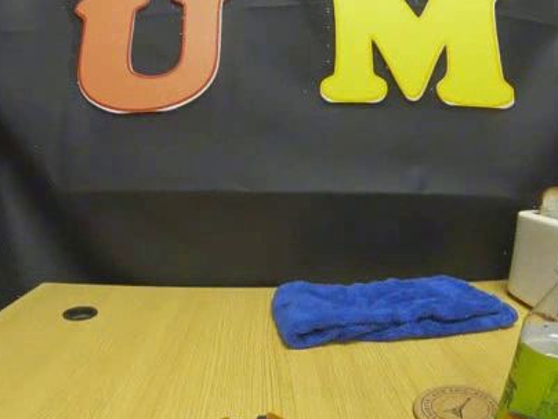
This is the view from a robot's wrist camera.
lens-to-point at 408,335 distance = 510 mm
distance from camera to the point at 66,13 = 705 mm
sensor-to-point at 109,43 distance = 712 mm
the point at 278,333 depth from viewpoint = 545 mm
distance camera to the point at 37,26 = 696 mm
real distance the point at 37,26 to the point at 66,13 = 64 mm
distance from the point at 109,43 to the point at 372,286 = 649 mm
